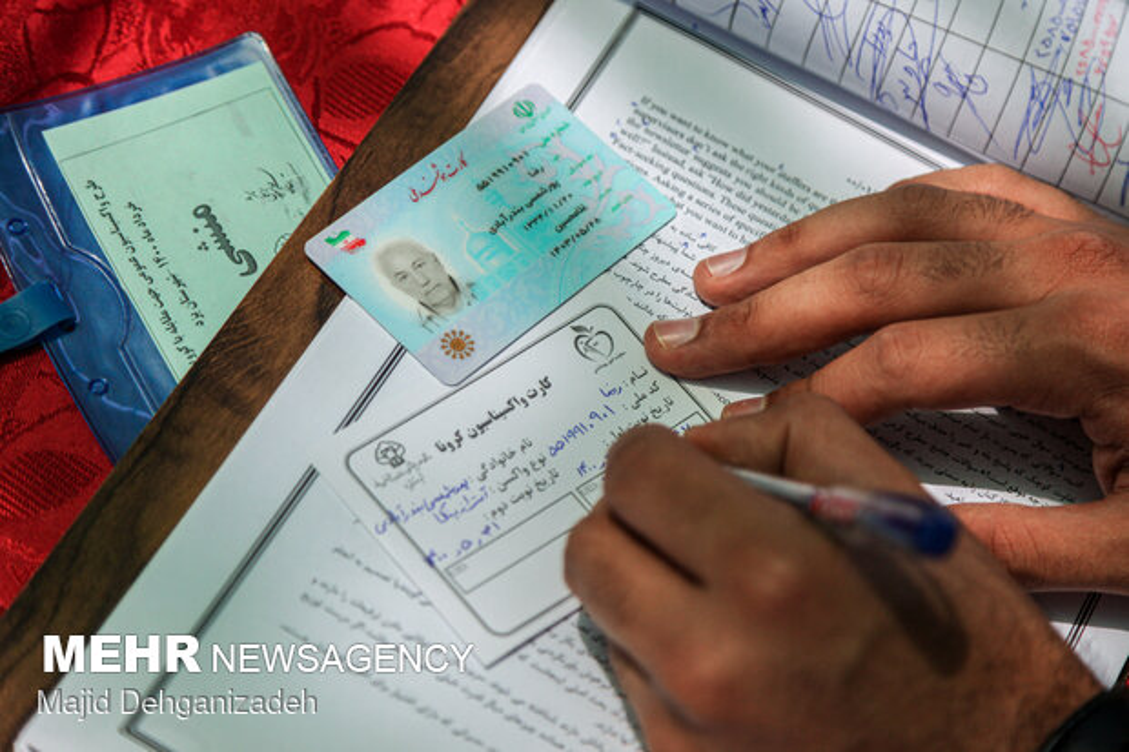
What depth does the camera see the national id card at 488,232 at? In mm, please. The depth is 399 millimetres.
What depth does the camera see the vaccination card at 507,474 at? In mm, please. The depth is 361 millimetres.
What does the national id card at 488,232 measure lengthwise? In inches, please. Roughly 3.8 inches at its longest.
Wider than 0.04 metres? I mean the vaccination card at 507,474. yep
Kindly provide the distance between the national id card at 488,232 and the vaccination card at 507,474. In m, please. Straight line: 0.085 metres.
